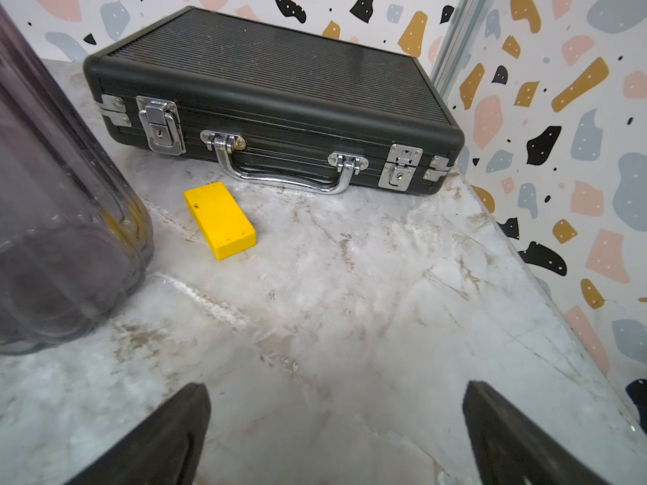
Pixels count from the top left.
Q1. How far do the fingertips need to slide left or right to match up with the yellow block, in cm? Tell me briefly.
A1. Should be 8.6 cm to the left.

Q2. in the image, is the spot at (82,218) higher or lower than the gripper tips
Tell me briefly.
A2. The spot at (82,218) is higher in the image.

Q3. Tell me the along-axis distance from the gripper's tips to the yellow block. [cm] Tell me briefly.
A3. 11.6 cm from the fingertips.

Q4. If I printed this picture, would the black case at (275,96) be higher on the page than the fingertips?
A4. Yes.

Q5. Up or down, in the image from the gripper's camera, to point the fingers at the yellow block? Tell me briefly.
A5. Direction: up.

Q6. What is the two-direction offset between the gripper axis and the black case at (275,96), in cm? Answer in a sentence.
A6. It's 5.0 cm to the left and 8.7 cm up in the gripper's frame.

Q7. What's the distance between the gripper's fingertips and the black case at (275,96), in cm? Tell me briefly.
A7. approx 19.6 cm

